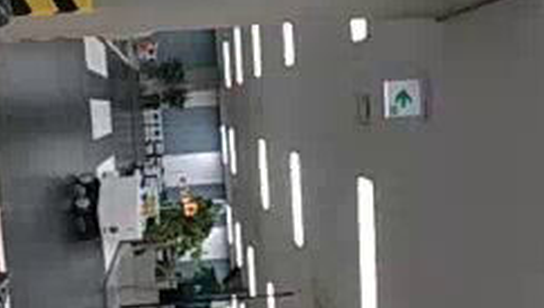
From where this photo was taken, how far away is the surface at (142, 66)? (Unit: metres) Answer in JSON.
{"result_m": 11.71}
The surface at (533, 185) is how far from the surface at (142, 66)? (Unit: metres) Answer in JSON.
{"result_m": 10.55}
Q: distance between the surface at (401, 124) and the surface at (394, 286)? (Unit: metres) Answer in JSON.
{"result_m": 1.27}
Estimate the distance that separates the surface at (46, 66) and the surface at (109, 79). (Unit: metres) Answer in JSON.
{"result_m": 4.02}
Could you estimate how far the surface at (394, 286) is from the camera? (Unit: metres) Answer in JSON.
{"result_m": 3.94}
